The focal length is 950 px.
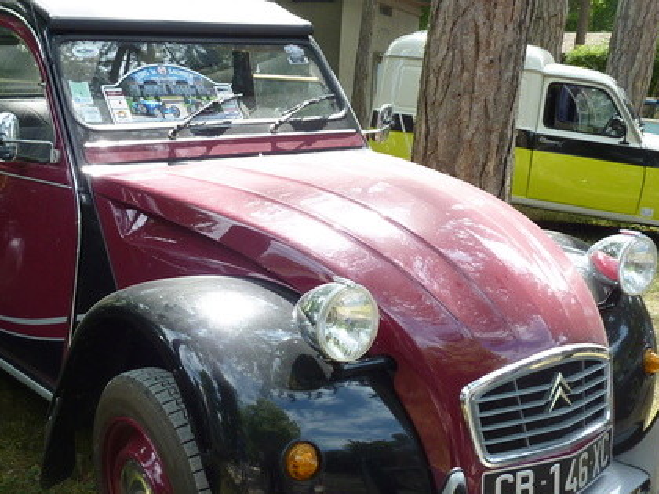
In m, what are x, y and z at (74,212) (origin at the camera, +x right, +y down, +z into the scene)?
(-0.99, -0.13, 3.62)

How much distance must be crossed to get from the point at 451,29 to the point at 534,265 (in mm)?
2790

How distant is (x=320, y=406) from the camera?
104 inches

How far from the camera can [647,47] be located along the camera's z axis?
1410 centimetres

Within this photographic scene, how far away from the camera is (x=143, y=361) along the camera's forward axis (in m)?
3.26

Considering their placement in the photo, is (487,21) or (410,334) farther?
(487,21)

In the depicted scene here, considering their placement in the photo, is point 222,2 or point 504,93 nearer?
point 222,2

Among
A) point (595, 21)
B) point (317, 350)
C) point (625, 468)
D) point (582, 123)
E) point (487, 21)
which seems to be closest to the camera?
point (317, 350)

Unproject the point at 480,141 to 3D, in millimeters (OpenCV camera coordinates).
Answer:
(908, -633, 5766)

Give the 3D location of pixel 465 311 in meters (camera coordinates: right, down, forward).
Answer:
(0.41, 0.19, 2.90)

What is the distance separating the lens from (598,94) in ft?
33.2

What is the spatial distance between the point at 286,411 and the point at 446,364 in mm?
498

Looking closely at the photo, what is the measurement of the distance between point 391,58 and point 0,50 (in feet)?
25.1

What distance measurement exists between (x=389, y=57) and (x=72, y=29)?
311 inches

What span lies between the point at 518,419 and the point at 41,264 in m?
2.03

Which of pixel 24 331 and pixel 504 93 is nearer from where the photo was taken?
pixel 24 331

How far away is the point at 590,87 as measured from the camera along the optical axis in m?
10.2

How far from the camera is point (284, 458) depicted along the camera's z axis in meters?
2.54

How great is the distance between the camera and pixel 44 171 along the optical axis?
375cm

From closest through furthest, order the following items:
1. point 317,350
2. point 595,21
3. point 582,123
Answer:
point 317,350 → point 582,123 → point 595,21

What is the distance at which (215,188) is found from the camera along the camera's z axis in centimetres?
346

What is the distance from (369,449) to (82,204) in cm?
159

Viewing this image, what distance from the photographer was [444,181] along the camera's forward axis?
393 centimetres
